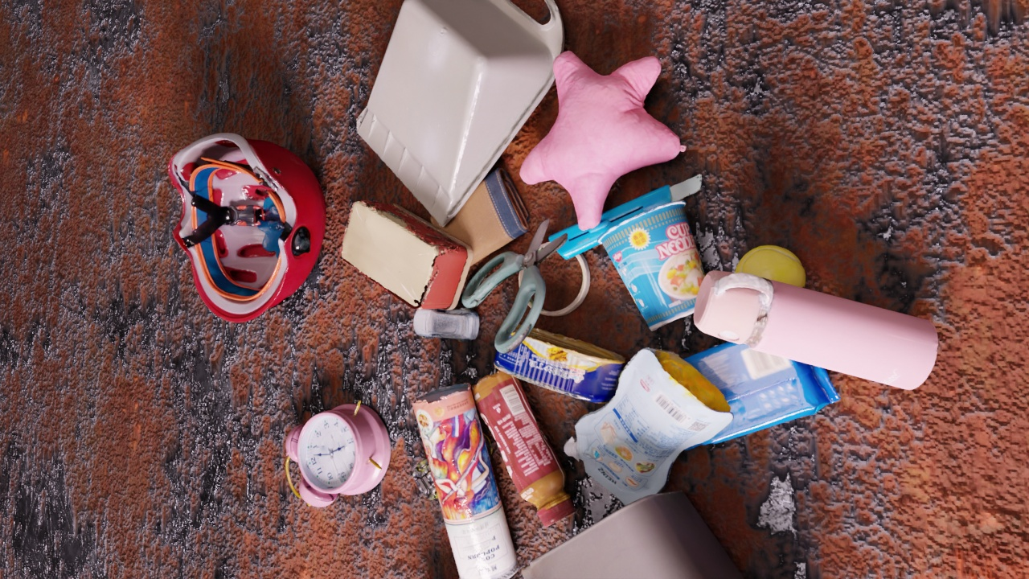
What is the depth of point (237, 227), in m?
0.913
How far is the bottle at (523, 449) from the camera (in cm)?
82.6
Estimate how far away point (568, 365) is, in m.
0.784
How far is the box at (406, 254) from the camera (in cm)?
89.2
